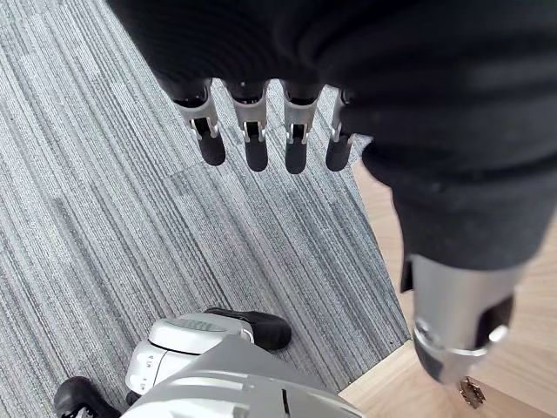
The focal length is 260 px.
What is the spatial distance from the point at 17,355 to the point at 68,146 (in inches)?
16.13

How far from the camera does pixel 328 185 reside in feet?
2.085

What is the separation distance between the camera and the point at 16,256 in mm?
502

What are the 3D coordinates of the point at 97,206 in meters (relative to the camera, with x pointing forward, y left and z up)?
(0.539, 0.386, 0.020)

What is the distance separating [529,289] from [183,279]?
0.551m

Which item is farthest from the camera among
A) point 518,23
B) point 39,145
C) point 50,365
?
point 39,145

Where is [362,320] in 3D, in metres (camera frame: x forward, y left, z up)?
(0.600, -0.173, -0.236)

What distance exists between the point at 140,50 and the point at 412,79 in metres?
0.070

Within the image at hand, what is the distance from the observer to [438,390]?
0.528 metres

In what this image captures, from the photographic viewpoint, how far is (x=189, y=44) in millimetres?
63

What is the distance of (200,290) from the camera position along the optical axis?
1.804ft

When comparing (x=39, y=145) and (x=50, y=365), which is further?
(x=39, y=145)

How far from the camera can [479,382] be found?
1.381 feet

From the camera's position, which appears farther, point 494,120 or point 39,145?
point 39,145

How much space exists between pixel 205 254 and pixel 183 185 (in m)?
0.160

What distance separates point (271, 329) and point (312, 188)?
1.056 ft

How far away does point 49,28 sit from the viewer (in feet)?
1.888

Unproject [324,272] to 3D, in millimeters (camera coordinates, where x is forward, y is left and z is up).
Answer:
(601, -87, -126)

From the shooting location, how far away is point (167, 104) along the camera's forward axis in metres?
0.597

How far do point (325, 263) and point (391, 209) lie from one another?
0.194m

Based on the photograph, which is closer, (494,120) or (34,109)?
(494,120)

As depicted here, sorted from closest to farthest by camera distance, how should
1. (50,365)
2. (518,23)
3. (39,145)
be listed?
(518,23)
(50,365)
(39,145)

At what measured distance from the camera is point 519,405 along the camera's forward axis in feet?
1.173
